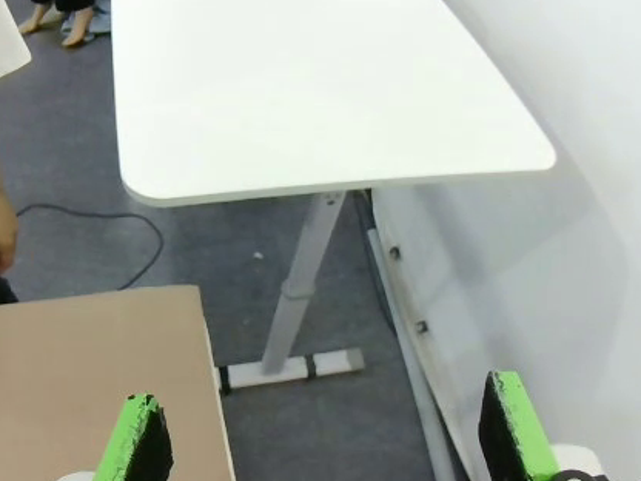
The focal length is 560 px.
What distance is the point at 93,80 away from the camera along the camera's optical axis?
1.997m

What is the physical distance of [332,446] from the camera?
135.5 cm

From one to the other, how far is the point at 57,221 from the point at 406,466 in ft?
4.011

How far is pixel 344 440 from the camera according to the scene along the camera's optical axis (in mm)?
1372

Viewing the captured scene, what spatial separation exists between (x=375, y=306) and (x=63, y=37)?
1.700 meters

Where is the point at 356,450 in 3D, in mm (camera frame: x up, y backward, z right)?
(-536, -1363, 99)

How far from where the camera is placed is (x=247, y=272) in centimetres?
163.9

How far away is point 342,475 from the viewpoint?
131.3cm

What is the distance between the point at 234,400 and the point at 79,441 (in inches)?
39.77

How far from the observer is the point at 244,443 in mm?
1291

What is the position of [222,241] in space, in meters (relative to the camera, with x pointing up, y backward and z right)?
(-0.002, -1.688, -0.298)

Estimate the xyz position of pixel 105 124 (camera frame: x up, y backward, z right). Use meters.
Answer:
(0.422, -1.867, -0.759)

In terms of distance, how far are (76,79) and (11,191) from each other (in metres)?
0.625

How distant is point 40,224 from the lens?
1.534 m

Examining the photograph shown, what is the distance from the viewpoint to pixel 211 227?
1.710 meters

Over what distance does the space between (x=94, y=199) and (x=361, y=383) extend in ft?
3.211

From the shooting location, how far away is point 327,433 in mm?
1370

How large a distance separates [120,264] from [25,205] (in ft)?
1.240
